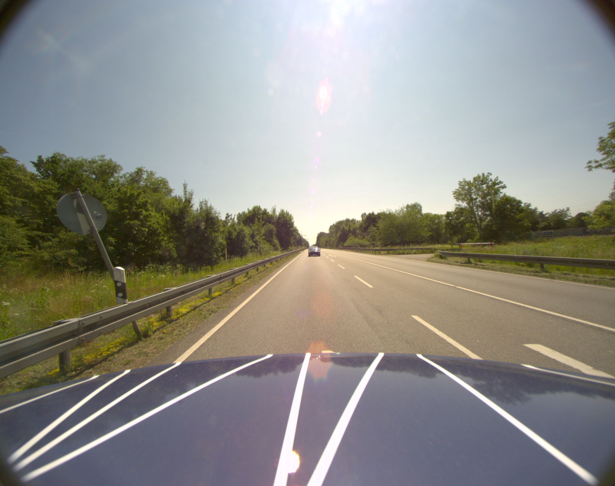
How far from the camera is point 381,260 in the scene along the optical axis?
21053mm

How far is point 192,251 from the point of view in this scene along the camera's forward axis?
17.5m

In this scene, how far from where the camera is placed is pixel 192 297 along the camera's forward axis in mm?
5084

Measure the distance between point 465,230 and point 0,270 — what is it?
63272 millimetres

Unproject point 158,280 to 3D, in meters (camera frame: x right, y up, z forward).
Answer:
(-6.30, -1.46, 9.06)

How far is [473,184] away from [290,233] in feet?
133

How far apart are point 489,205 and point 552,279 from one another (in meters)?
34.8

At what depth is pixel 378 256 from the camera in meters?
26.4

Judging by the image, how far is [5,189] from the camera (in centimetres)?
1427

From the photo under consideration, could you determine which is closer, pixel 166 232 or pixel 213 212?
pixel 166 232

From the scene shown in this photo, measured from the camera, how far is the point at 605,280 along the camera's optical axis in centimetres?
781

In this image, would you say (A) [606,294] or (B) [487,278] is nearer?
(A) [606,294]

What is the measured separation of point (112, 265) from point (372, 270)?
18250mm

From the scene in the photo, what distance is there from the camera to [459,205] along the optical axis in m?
40.2

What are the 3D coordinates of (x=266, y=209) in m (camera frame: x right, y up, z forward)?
(-11.85, 10.11, 60.53)

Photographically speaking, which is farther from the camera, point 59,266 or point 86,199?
point 86,199

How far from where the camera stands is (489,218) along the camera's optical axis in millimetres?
35719

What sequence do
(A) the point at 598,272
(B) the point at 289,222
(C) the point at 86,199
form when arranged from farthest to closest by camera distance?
(B) the point at 289,222
(C) the point at 86,199
(A) the point at 598,272

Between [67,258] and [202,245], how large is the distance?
726 centimetres

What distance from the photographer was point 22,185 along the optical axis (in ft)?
52.7

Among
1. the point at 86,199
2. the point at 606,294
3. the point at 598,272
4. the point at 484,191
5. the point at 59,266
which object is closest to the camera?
the point at 606,294

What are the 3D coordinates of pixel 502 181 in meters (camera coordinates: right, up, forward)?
(33.99, 11.21, 37.90)

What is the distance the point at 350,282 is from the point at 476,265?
883cm
